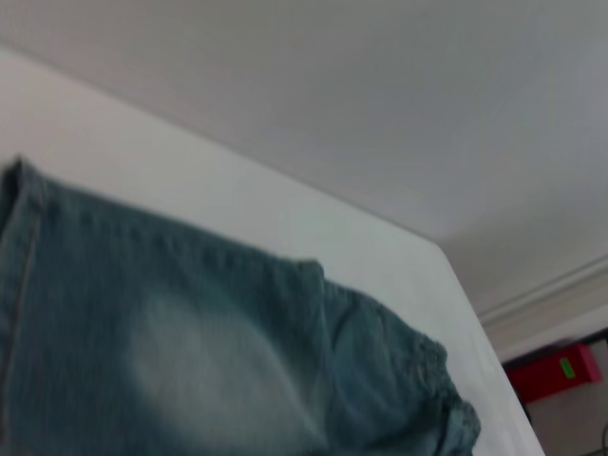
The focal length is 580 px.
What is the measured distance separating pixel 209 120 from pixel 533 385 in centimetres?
164.0

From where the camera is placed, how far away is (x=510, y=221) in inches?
35.56

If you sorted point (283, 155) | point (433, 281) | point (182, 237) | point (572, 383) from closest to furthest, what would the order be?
point (182, 237) < point (283, 155) < point (433, 281) < point (572, 383)

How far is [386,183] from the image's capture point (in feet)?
2.258

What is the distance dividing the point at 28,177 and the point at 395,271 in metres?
0.489

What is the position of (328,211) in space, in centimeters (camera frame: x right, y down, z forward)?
(3.5, -2.2, 64.6)

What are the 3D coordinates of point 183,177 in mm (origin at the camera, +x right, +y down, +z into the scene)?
(-88, -42, 449)

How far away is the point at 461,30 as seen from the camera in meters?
0.486

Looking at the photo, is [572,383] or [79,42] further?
[572,383]

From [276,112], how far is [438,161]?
24.4 cm

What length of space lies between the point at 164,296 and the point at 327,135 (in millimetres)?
274

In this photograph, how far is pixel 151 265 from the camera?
0.359 m

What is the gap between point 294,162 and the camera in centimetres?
59.3

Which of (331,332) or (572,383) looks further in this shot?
(572,383)

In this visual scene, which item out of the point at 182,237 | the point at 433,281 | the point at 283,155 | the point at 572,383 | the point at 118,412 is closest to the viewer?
the point at 118,412

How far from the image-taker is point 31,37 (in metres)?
0.376

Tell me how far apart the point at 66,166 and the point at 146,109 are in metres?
0.122

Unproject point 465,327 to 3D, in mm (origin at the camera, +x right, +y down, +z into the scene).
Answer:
(237, 137, 824)

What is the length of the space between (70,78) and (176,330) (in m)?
0.197

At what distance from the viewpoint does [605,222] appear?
1.036 meters

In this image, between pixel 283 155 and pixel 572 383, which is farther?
pixel 572 383

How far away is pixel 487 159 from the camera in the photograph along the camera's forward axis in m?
0.702

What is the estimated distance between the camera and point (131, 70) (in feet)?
1.385
